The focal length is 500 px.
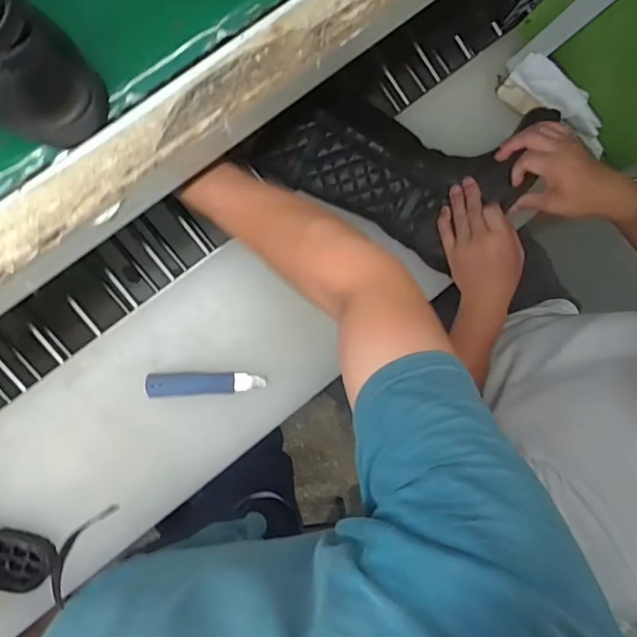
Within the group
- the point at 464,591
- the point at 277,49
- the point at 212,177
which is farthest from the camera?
the point at 212,177

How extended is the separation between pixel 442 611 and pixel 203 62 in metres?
0.38

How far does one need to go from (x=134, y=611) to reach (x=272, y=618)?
0.15 metres

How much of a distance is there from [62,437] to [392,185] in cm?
55.6

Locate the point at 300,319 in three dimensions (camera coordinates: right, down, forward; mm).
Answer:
(-24, 2, 697)

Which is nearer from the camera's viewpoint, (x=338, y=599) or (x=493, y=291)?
(x=338, y=599)

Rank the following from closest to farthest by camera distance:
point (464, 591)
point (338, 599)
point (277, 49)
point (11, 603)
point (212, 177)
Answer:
point (464, 591) < point (338, 599) < point (277, 49) < point (212, 177) < point (11, 603)

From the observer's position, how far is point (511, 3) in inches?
29.57

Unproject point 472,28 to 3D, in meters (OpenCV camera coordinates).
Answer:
(0.247, -0.462, 0.812)

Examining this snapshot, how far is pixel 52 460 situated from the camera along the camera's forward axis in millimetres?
667

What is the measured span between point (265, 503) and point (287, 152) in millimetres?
468

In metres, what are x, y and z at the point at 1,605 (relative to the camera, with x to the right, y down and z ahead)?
(-0.389, 0.353, 0.608)

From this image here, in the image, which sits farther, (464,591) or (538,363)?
(538,363)

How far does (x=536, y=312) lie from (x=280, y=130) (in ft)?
1.68

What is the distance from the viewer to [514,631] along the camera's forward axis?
0.19 metres

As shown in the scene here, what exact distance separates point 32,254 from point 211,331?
352 mm

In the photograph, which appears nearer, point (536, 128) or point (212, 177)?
point (212, 177)

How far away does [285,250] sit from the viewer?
0.45 m

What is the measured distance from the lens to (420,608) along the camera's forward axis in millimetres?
210

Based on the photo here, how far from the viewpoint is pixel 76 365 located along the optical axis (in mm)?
674

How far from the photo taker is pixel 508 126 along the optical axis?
2.371 feet

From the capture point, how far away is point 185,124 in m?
0.37

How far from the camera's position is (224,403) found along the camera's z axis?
706mm
